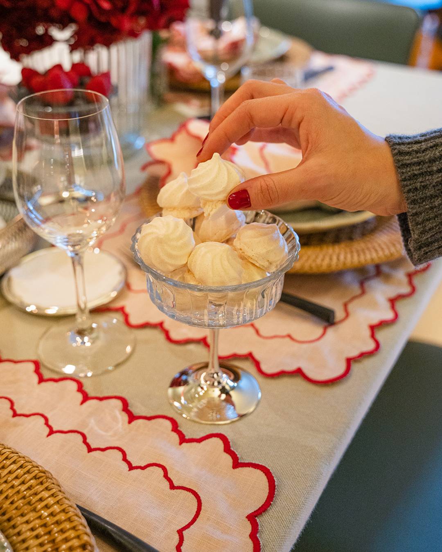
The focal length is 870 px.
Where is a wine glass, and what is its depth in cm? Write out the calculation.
Location: (72, 211)
Edges: (61, 89), (88, 374)
Span in pixels = √((88 − 61)² + (374 − 89)²) = 286 px
True span ≈ 20.3 cm
Distance = focal length × true span ÷ span in pixels = 870 × 20.3 ÷ 286 = 61.8 cm
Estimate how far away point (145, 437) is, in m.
0.583
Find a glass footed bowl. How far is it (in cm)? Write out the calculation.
Location: (216, 313)
Edges: (201, 421), (244, 212)
Span in pixels = √((244 − 201)² + (421 − 212)²) = 213 px
True span ≈ 14.0 cm
Distance = focal length × true span ÷ span in pixels = 870 × 14.0 ÷ 213 = 57.2 cm
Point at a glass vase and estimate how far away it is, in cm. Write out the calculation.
Location: (121, 78)
Edges: (59, 36), (148, 109)
Span in pixels = √((148 − 59)² + (109 − 36)²) = 115 px
True span ≈ 11.3 cm
Distance = focal length × true span ÷ span in pixels = 870 × 11.3 ÷ 115 = 85.5 cm
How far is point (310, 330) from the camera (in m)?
0.672
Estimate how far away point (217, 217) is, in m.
0.565
